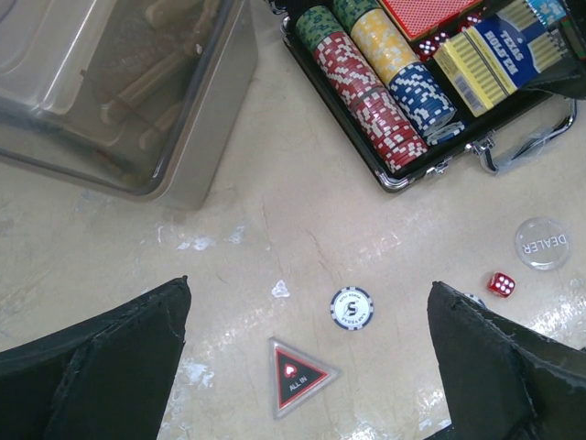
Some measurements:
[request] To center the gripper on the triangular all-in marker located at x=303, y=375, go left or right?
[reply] left
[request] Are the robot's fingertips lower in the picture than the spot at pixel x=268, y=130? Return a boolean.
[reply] True
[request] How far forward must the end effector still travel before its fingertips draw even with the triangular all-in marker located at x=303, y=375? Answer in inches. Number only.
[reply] 2.1
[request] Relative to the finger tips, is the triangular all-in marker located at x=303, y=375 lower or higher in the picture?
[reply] Lower
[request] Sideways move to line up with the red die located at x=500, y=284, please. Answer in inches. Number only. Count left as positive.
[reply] -6.4
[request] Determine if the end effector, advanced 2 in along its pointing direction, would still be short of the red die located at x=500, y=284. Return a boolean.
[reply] True
